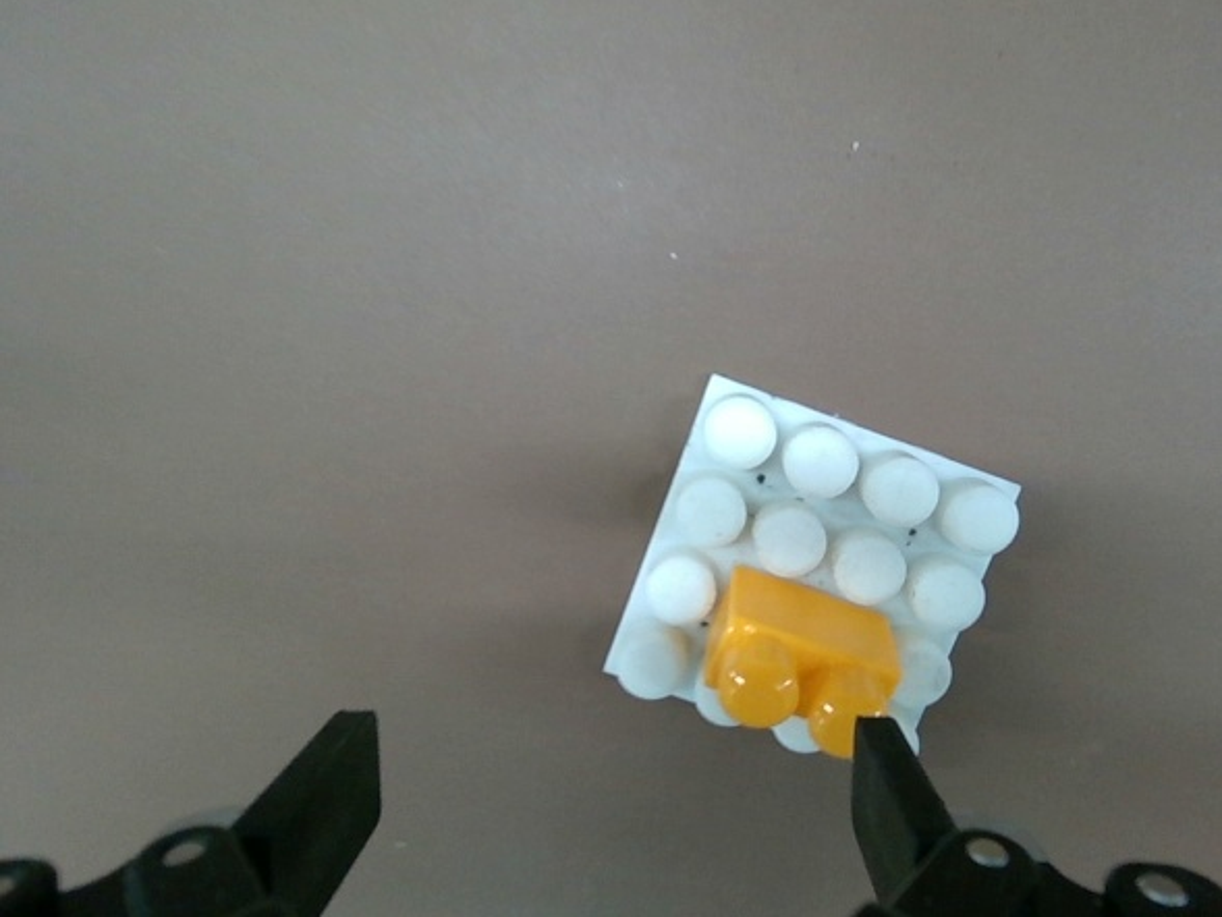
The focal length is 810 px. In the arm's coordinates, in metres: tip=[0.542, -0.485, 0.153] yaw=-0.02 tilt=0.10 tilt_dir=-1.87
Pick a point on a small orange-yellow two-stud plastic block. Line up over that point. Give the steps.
Small orange-yellow two-stud plastic block: at (791, 648)
Where the gripper would land: (654, 515)
Gap right in the picture ≈ 0.048 m
Gap up in the picture ≈ -0.032 m
Picture right, in the arm's axes = (cos(yaw), sin(yaw)) = (cos(-0.02), sin(-0.02)) = (1.000, -0.020)
Picture up, in the arm's axes = (-sin(yaw), cos(yaw)) = (0.020, 1.000)
Move = gap right × picture right + gap up × picture up = 0.048 × (1.000, -0.020) + (-0.032) × (0.020, 1.000) = (0.047, -0.033) m
Goal = tip + move = (0.542, -0.485) + (0.047, -0.033) = (0.589, -0.518) m
Distance to move = √(0.047² + (-0.033)²) = 0.057 m
Lined up before the move (within 0.02 m)? 0.057 ≥ 0.02, so no
